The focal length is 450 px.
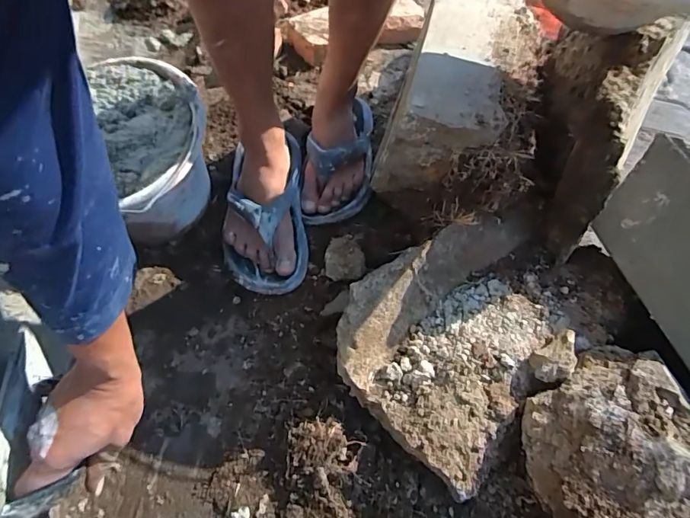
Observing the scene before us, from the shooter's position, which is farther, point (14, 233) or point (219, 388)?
point (219, 388)

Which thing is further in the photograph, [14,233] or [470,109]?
[470,109]

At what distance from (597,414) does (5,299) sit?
601mm

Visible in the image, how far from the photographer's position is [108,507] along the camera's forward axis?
46.8 cm

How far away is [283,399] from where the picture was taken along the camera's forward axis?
52.7cm

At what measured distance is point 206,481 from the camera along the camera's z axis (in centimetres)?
49.0

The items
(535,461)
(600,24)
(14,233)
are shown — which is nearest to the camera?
(14,233)

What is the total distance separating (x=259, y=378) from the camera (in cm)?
54.9

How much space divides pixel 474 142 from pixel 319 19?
547 millimetres

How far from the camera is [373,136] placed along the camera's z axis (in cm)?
76.1

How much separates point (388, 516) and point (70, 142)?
44.2 centimetres

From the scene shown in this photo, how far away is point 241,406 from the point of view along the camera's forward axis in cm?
53.2

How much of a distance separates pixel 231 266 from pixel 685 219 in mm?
539

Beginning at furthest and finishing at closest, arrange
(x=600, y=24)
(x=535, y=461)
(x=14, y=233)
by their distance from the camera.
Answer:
1. (x=600, y=24)
2. (x=535, y=461)
3. (x=14, y=233)

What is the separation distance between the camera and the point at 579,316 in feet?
1.735

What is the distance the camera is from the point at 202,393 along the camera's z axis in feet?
1.780

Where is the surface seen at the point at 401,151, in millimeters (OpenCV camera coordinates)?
(70, -131, 548)

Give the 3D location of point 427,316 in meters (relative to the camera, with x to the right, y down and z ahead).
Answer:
(0.095, 0.066, 0.513)

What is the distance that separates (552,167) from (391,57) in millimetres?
477

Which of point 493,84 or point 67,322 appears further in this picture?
point 493,84

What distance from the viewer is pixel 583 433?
0.407 metres

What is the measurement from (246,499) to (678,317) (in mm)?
503

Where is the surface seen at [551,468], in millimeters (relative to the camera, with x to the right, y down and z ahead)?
(195, 198, 422)
